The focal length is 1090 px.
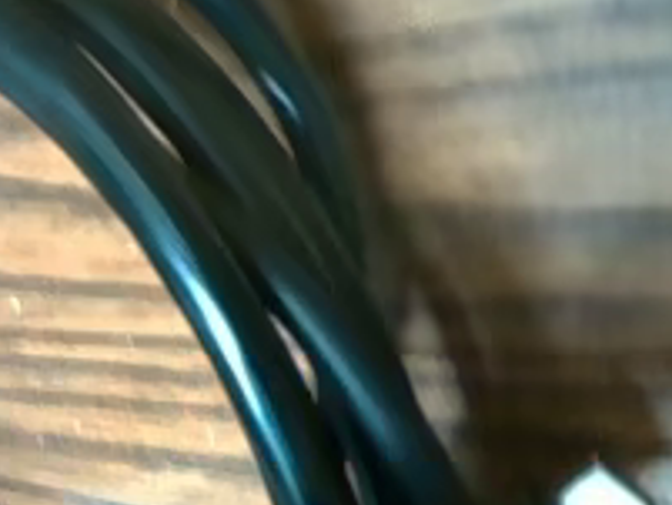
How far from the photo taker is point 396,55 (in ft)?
0.323

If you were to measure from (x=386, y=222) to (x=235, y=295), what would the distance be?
0.059 ft

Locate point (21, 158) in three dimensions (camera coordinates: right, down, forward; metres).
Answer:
(-0.035, -0.010, 0.130)

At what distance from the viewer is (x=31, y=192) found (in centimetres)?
13.1

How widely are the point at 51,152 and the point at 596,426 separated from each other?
2.67 inches

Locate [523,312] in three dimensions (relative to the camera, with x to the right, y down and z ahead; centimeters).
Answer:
(1.7, 0.6, 9.9)

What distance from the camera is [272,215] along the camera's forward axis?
95 millimetres

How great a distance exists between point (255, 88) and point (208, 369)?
0.034m

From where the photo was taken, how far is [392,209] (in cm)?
10.4

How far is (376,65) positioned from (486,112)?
0.012 meters

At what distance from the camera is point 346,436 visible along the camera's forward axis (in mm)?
96

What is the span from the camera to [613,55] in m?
0.087

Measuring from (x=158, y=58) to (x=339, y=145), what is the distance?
1.8 cm

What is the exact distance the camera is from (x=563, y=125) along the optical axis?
0.300 ft

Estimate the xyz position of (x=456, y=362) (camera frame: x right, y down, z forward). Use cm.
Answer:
(1.2, 1.1, 10.5)

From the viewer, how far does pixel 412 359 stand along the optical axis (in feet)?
0.352

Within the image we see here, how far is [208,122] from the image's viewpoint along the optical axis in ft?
0.315
